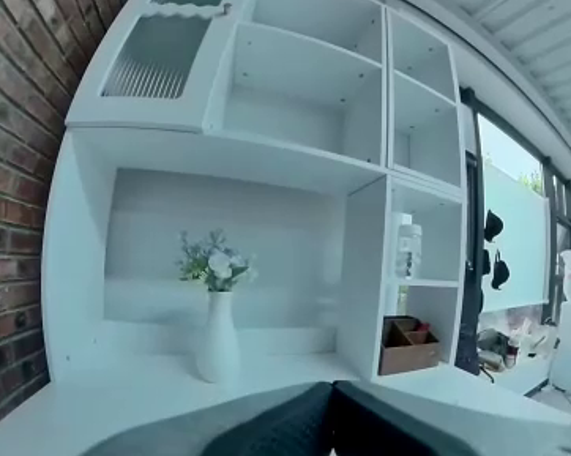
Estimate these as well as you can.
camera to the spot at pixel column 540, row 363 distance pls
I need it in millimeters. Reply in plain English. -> Approximately 1102 mm.
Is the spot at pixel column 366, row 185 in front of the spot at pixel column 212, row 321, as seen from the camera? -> no
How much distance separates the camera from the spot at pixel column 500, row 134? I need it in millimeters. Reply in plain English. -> Close to 1702 mm.
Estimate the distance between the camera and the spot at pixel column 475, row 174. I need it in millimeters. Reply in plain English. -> I'd estimate 1400 mm.
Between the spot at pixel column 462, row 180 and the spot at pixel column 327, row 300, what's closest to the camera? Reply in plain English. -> Should be the spot at pixel column 462, row 180.
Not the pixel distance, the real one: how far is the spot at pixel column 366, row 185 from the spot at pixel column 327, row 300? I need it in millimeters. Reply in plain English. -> I get 412 mm.
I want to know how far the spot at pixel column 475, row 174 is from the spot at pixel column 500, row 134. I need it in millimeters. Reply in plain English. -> approx 912 mm
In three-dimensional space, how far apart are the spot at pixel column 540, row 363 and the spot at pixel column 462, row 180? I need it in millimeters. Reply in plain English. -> Around 2134 mm, point to point.
